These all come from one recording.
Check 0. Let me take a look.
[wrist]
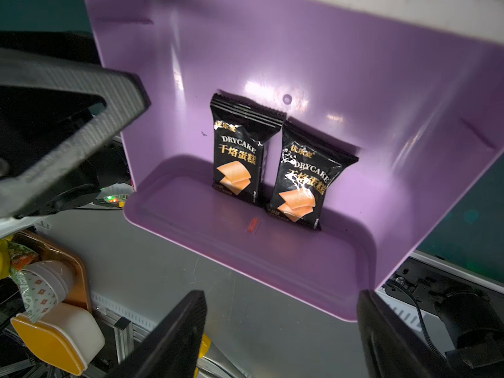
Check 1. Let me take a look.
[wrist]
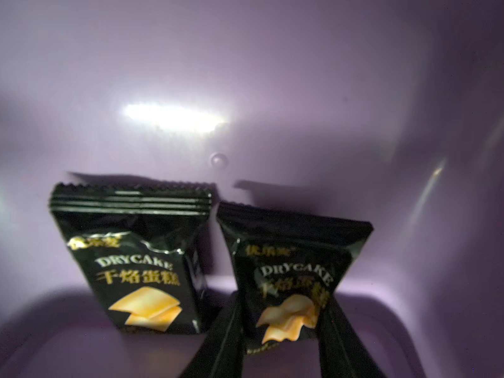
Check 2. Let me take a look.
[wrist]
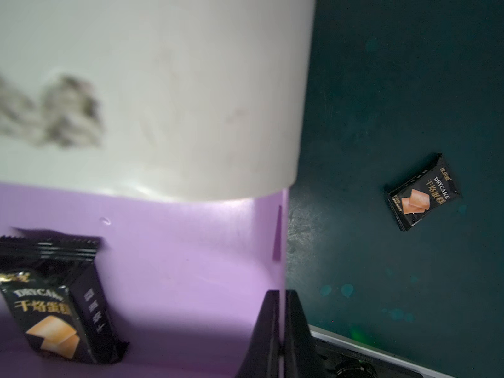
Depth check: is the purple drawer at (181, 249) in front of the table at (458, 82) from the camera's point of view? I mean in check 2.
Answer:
yes
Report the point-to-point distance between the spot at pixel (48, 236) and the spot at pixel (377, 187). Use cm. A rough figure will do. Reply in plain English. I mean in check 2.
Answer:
approx 30 cm
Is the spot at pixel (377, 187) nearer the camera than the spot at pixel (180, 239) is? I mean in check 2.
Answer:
no
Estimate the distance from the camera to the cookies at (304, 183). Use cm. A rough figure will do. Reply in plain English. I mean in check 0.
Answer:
It's 19 cm away.
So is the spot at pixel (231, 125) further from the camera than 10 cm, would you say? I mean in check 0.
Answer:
yes
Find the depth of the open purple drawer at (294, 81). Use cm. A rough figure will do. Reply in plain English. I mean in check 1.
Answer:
About 7 cm from the camera.
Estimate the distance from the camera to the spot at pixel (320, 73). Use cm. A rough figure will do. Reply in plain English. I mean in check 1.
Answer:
I'd say 7 cm.
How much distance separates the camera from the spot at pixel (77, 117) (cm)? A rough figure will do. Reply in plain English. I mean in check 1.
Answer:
Estimated at 8 cm.
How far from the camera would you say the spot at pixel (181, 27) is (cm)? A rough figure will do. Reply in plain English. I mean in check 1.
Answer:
The depth is 6 cm.
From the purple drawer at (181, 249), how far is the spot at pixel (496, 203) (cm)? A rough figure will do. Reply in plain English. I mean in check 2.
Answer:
Estimated: 35 cm.
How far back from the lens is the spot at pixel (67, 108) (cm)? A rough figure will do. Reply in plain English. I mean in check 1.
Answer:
It's 7 cm away.
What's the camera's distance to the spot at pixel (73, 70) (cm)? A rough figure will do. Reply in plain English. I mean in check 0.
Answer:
Depth: 10 cm.
